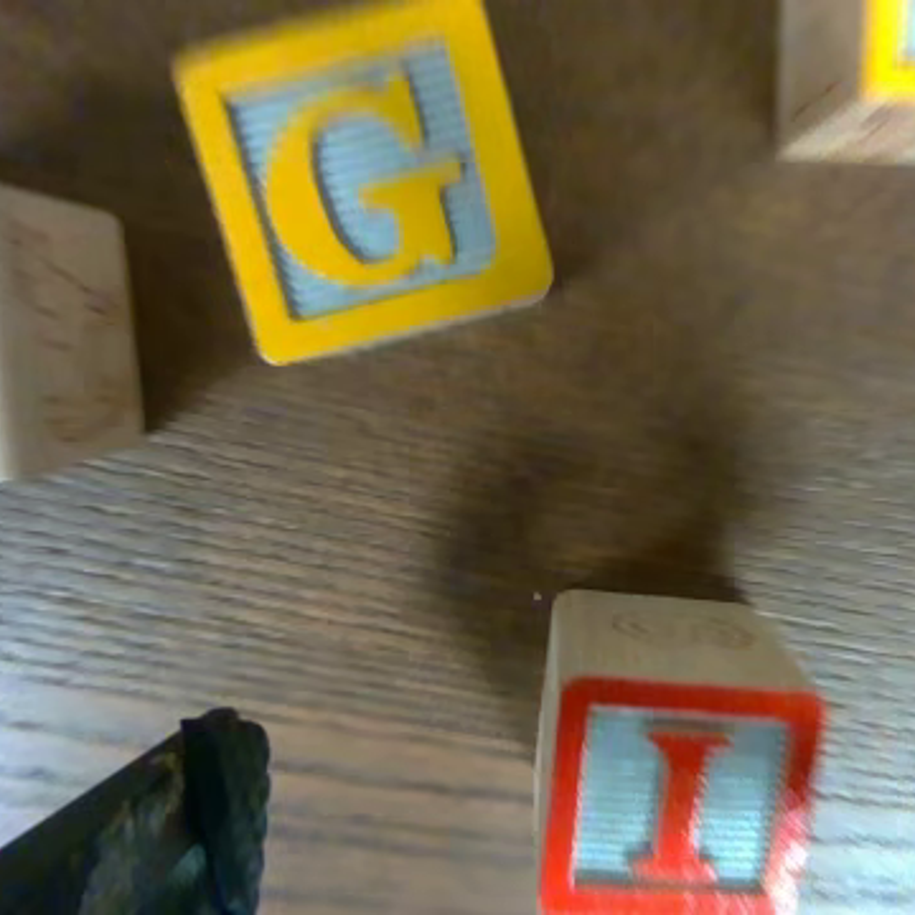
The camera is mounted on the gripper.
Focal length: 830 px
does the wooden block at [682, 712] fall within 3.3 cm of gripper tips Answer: yes
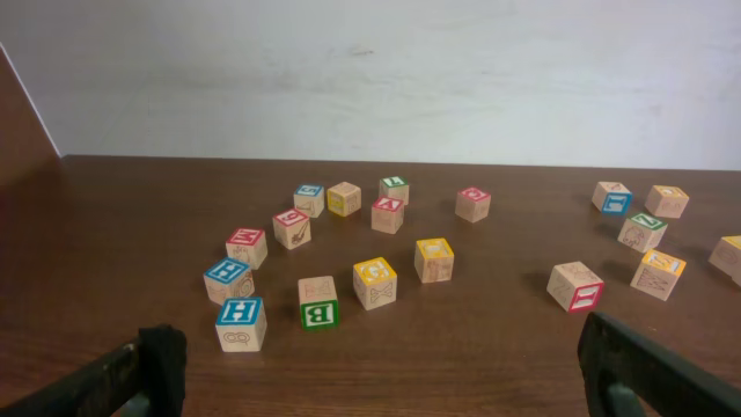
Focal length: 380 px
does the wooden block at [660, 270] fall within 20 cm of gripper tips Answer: no
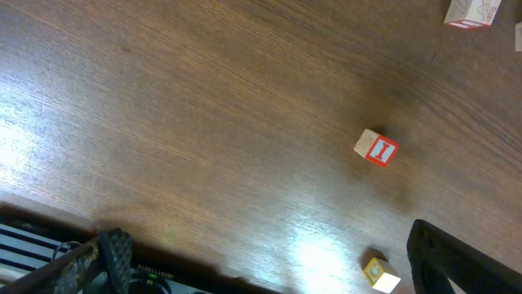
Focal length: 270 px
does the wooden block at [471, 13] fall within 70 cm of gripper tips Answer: yes
